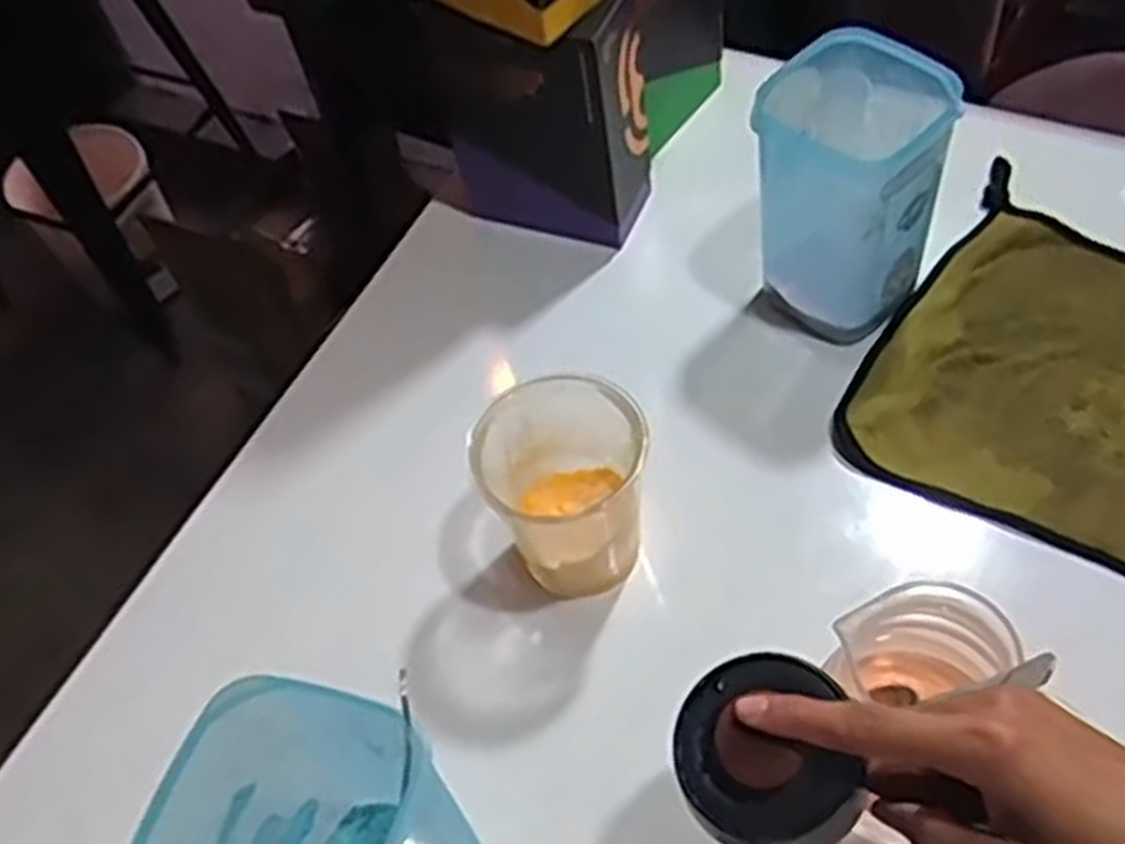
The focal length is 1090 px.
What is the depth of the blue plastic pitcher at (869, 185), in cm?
65.7
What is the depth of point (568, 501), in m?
0.555
